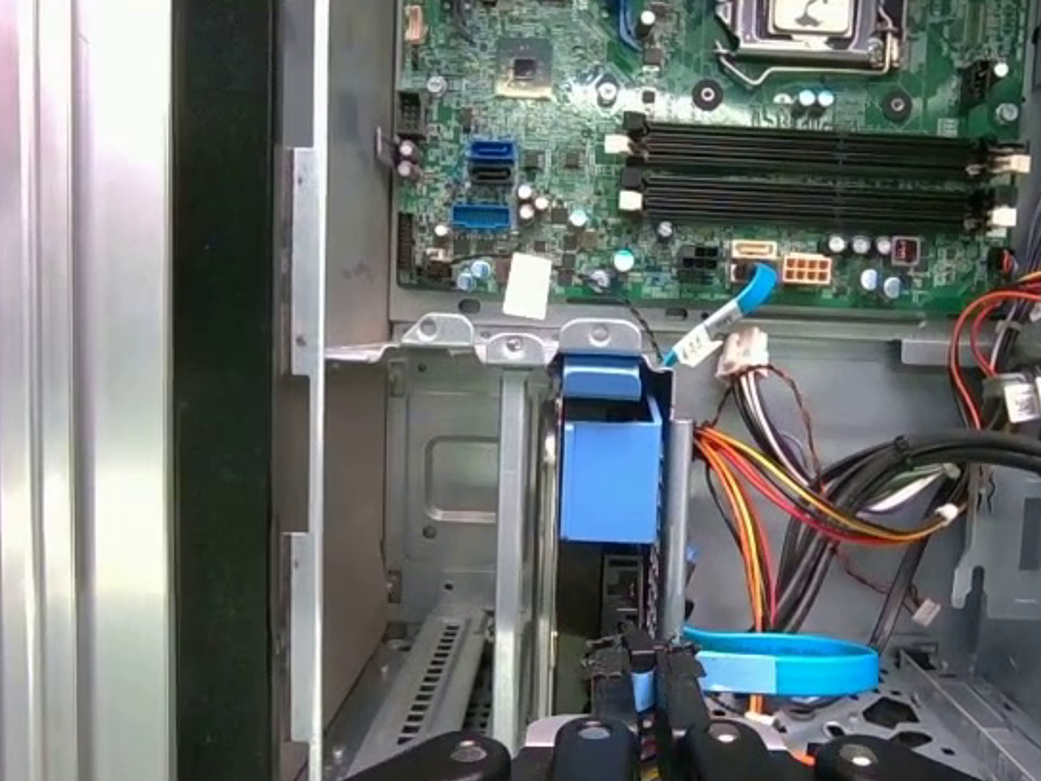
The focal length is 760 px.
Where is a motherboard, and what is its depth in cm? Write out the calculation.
Position in the image: (657, 106)
Opposite edges: (398, 101), (1018, 117)
Size in the image = sqrt((1018 - 398)^2 + (117 - 101)^2) = 620 px
Real size: about 24.6 cm
Distance = focal length * real size / size in the image = 760 * 24.6 / 620 = 30.2 cm
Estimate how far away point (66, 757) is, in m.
0.336
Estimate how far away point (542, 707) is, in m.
0.177
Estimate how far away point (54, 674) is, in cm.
33.3
